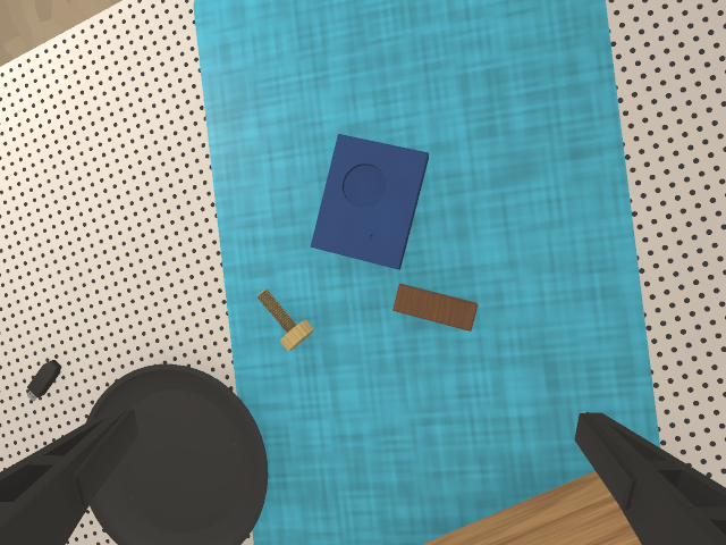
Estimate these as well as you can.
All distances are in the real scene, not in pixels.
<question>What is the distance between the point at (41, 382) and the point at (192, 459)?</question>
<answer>142 mm</answer>
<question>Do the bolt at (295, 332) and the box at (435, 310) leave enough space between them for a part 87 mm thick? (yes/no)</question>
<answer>no</answer>
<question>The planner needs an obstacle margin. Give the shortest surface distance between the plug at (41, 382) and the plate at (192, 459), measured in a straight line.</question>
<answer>47 mm</answer>
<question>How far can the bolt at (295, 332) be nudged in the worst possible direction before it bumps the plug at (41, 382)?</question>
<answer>185 mm</answer>
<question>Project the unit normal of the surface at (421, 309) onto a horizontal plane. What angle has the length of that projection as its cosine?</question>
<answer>90 degrees</answer>
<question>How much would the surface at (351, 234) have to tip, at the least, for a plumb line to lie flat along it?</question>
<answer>90 degrees</answer>
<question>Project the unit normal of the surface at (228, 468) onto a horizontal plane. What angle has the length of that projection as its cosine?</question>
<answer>90 degrees</answer>
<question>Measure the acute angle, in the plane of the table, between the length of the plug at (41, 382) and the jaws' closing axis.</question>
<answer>52 degrees</answer>
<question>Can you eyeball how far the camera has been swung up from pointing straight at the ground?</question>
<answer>10 degrees</answer>
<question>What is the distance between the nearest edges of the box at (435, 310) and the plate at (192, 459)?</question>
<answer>130 mm</answer>
